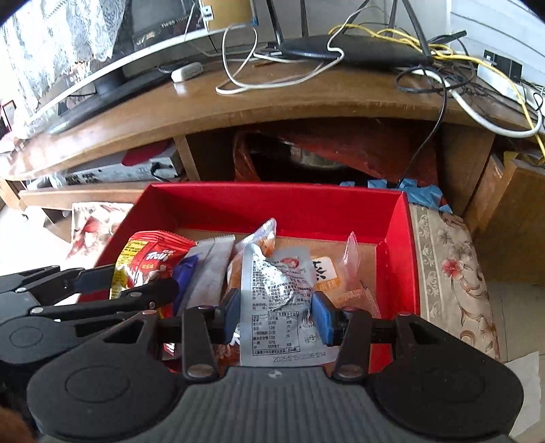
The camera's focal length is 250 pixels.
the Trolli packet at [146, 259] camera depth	6 in
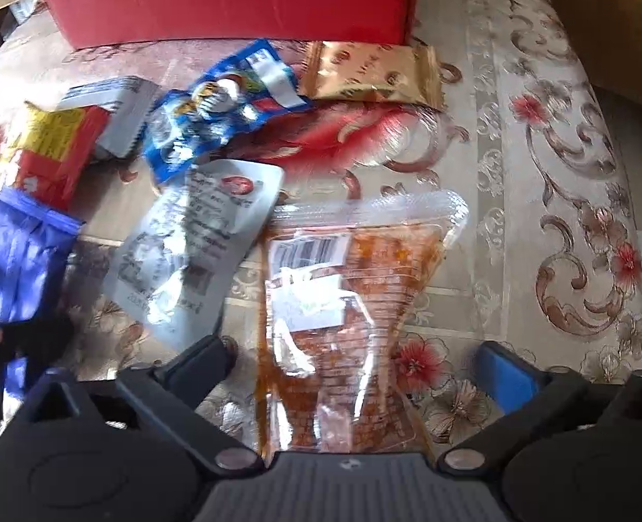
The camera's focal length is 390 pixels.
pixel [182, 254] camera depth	6 in
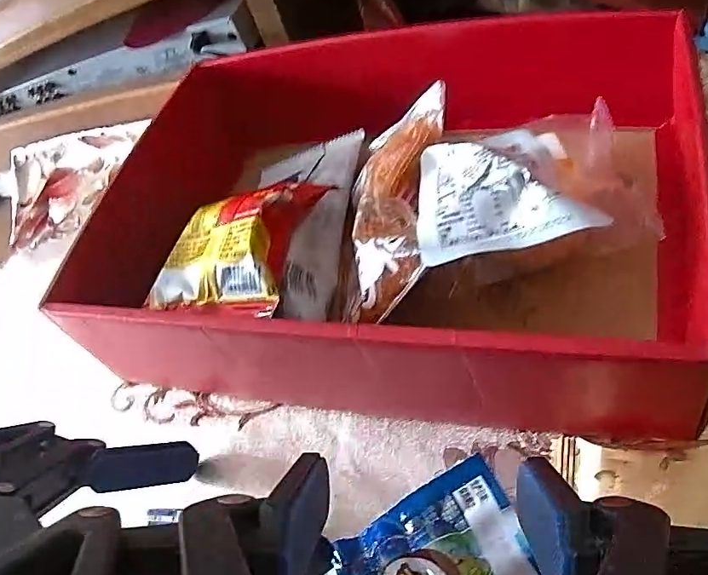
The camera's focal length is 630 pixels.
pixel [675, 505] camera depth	7 in
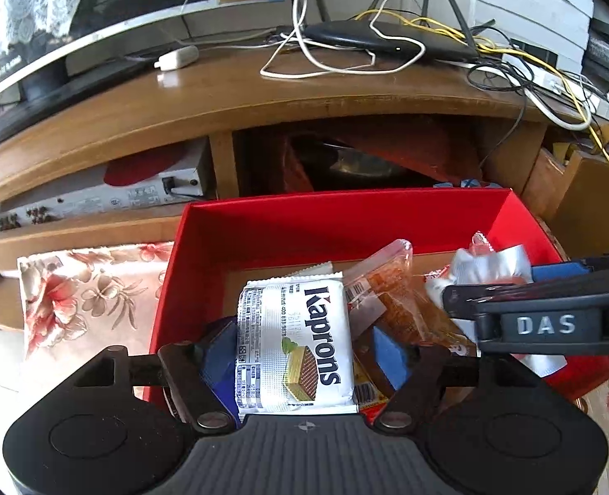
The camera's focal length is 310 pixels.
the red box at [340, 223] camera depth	9 in
